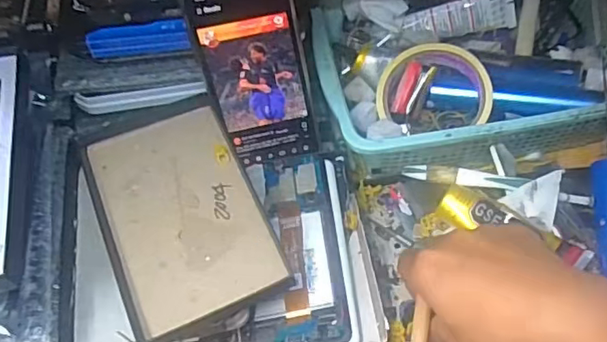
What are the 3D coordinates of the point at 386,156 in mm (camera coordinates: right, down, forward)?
(70, -10, 444)

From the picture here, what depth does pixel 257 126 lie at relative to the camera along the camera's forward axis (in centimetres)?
45.4

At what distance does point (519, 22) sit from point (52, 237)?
424 mm

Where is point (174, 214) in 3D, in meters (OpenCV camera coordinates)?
(-0.085, 0.031, 0.387)

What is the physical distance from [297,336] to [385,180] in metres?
0.160

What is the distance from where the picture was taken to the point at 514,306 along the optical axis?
0.272m

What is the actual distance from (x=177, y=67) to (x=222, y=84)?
4.5cm

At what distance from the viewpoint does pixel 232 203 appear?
0.386 m

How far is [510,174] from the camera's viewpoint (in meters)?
0.424

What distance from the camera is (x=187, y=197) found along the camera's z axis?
1.289ft

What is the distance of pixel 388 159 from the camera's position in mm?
445

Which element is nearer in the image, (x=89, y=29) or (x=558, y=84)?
(x=89, y=29)

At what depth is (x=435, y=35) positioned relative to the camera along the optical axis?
50.8 cm

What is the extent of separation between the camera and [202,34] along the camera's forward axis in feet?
1.350

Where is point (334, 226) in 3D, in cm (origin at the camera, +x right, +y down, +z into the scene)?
(2.5, 4.3, 41.7)

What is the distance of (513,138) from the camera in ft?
1.431

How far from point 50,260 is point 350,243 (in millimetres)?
202

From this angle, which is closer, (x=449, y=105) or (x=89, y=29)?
(x=89, y=29)

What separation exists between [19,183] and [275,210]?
166 mm

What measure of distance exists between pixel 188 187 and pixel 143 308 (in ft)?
0.295
